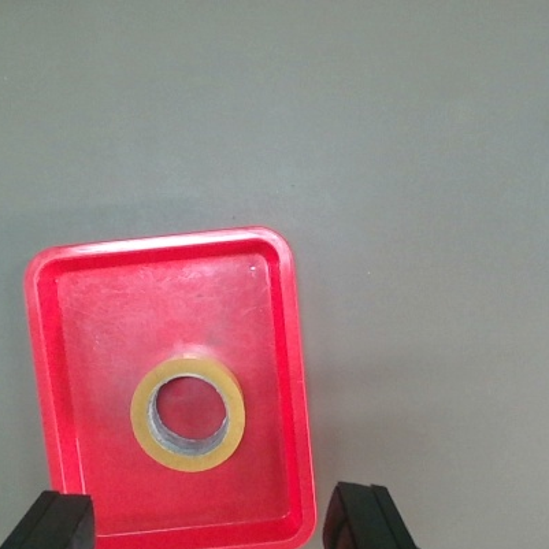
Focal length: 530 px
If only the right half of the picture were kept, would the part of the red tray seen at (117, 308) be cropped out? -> yes
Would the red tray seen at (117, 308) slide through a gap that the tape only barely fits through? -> no
